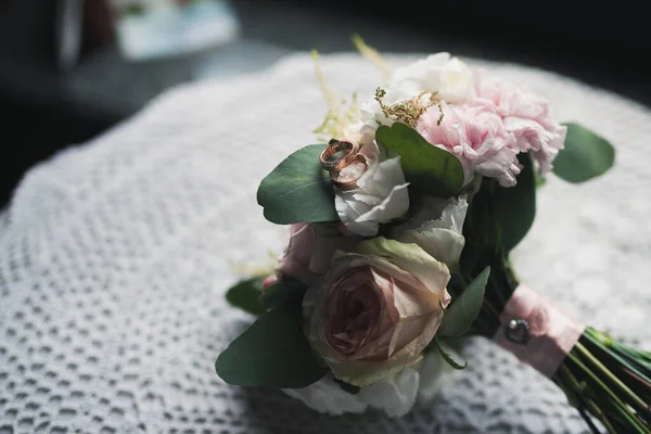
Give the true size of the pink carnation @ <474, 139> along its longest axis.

2.2 in

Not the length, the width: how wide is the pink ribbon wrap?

1.8 in

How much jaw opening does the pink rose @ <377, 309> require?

2.9 in

